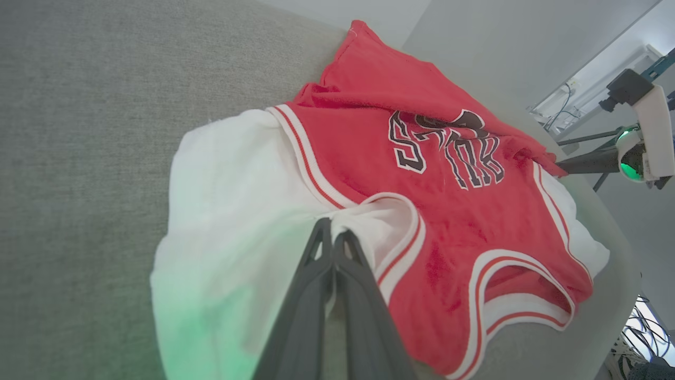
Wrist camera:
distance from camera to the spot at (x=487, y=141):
28.5 cm
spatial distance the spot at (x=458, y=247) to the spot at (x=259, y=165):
14.3 cm
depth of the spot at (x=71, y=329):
8.4 cm
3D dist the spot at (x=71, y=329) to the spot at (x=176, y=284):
3.5 cm
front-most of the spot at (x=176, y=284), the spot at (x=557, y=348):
the spot at (x=176, y=284)
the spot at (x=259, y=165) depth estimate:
13.6 cm
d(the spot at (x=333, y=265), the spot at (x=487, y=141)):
27.7 cm
